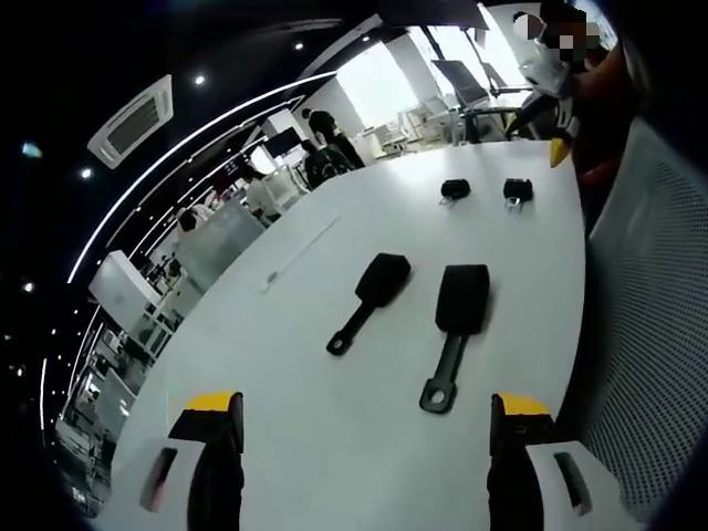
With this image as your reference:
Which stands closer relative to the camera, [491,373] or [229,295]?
[491,373]

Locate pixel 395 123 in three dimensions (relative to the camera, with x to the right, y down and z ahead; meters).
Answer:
(0.527, -2.719, 3.316)

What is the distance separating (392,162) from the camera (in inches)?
33.36

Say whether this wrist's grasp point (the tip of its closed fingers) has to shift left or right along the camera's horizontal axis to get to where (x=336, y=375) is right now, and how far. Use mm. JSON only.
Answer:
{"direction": "left", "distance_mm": 36}

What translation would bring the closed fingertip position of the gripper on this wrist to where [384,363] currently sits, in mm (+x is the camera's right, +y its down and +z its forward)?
(18, 28, 125)

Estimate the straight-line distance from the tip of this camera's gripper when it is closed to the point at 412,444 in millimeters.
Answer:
101

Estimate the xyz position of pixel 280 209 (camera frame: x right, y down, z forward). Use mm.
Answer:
(-871, -752, 2231)

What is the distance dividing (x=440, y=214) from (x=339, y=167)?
2.585 m

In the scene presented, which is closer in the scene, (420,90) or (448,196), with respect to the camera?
(448,196)

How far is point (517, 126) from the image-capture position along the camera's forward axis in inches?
11.16

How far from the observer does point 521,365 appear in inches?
6.40

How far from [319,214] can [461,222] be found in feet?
1.791

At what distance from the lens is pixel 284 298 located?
456mm

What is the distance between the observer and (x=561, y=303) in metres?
0.174

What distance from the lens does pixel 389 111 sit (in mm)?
3242

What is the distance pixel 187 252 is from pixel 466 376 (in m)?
1.208

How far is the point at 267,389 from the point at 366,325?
17.5cm

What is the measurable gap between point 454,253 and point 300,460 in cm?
32.2

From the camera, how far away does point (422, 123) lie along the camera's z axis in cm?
302.3

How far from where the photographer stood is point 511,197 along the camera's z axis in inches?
12.60

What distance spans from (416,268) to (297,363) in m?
0.215

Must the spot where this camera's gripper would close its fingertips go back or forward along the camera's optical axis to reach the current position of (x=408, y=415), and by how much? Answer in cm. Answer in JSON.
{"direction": "forward", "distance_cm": 7.0}

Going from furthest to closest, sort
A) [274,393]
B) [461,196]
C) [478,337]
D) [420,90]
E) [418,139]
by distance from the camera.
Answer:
[418,139]
[420,90]
[461,196]
[274,393]
[478,337]

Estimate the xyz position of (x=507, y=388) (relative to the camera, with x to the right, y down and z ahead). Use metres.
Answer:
(0.120, 0.090, 0.156)

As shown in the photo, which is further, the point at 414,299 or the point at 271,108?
the point at 271,108

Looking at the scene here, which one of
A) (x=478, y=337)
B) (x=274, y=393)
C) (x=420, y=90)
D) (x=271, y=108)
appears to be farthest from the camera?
(x=271, y=108)

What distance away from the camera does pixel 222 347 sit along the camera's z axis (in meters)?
0.448
